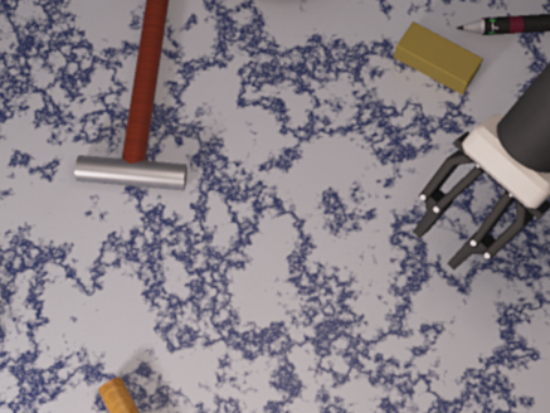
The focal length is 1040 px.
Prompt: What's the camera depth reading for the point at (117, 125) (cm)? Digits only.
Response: 107.5

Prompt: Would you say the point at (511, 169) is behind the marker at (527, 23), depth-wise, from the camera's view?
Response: No

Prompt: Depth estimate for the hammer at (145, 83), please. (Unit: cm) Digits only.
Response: 106.3

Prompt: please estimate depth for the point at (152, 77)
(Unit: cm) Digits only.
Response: 107.0

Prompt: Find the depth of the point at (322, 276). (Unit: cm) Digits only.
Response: 102.0

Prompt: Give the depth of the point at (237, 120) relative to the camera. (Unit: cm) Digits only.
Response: 107.7

